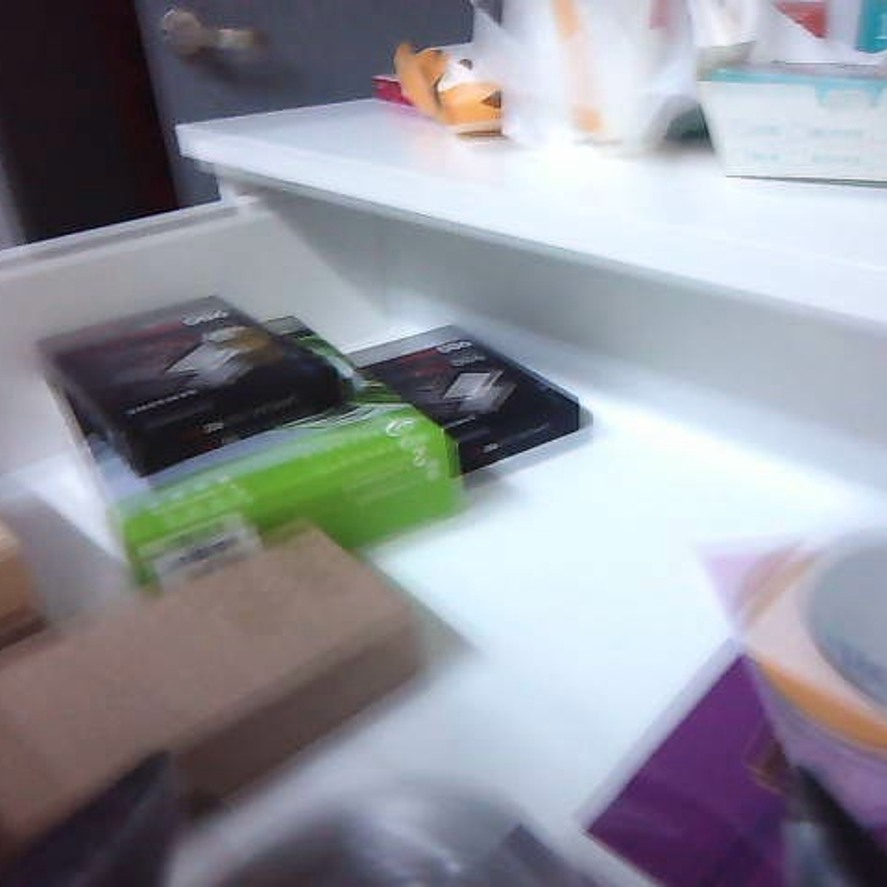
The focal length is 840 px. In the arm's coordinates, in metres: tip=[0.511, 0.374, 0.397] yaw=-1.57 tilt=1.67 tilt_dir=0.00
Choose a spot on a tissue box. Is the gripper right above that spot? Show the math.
Tissue box: at (784, 121)
Spot straight below the gripper: below the image
Gap right in the image ≈ 0.095 m
Gap up in the image ≈ 0.304 m
Image right, in the arm's axes = (cos(yaw), sin(yaw)) = (cos(-1.57), sin(-1.57)) = (0.001, -1.000)
Image up, in the arm's axes = (-sin(yaw), cos(yaw)) = (1.000, 0.001)
Move = gap right * image right + gap up * image up = 0.095 * (0.001, -1.000) + 0.304 * (1.000, 0.001) = (0.304, -0.095) m
New position = tip + move = (0.511, 0.374) + (0.304, -0.095) = (0.815, 0.279) m
Length of the move = sqrt(0.304^2 + (-0.095)^2) = 0.318 m
Lined up (within 0.02 m)? 0.318 >= 0.02, so no
